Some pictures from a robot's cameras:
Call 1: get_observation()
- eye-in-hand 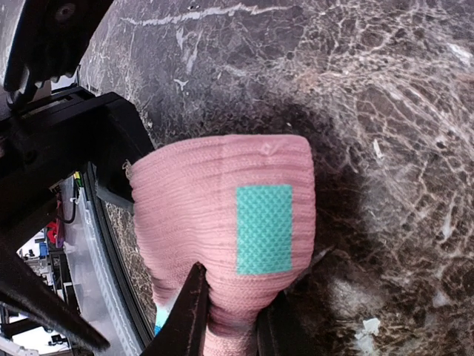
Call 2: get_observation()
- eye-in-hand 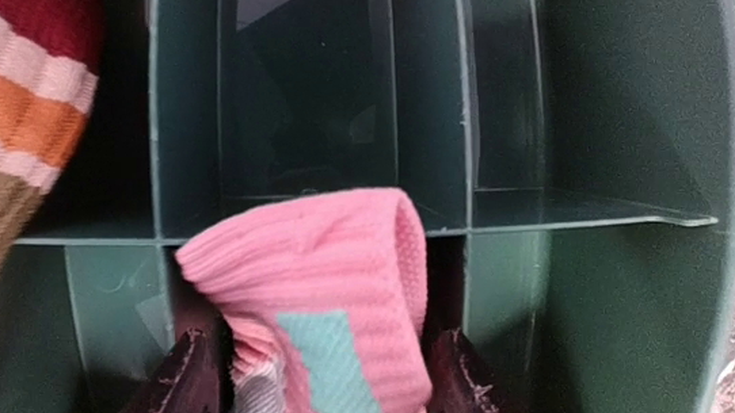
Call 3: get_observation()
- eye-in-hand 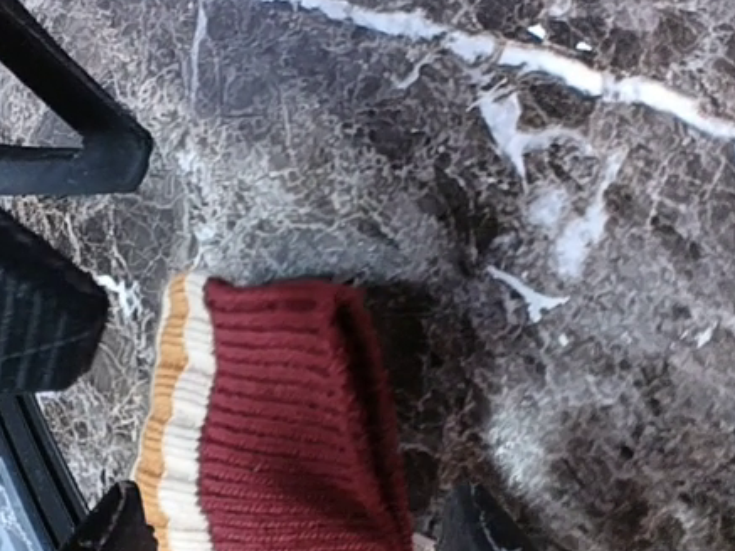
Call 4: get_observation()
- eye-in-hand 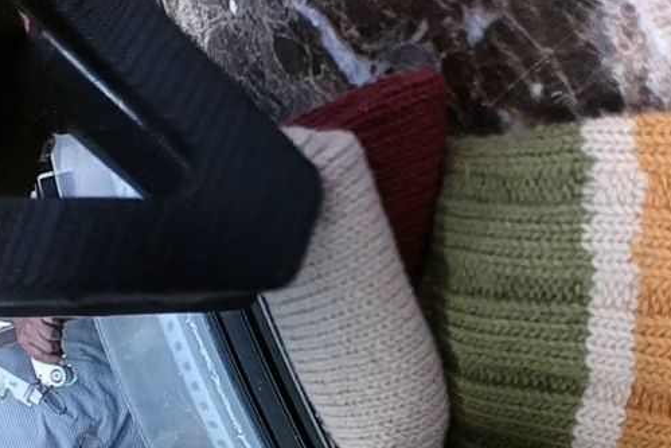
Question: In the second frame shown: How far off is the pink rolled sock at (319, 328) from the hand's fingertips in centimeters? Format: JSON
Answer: {"value_cm": 0.4}

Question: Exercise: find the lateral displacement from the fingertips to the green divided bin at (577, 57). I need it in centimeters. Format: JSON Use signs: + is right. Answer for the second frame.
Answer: {"right_cm": 8.0}

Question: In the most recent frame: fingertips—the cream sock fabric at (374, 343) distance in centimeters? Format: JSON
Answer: {"value_cm": 2.8}

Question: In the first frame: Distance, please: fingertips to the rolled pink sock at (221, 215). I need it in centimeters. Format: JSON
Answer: {"value_cm": 2.6}

